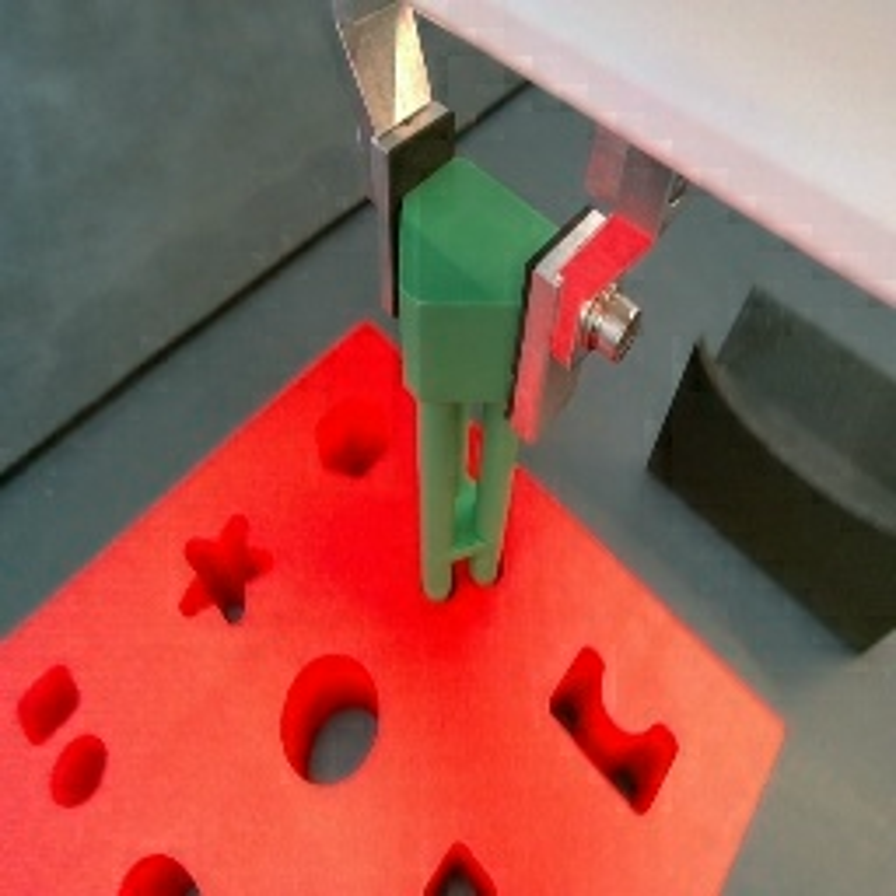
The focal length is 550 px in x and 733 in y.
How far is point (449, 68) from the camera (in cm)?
43.5
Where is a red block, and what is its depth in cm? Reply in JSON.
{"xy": [246, 719], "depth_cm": 19.4}
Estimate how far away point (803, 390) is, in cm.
30.5
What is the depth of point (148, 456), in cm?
30.9
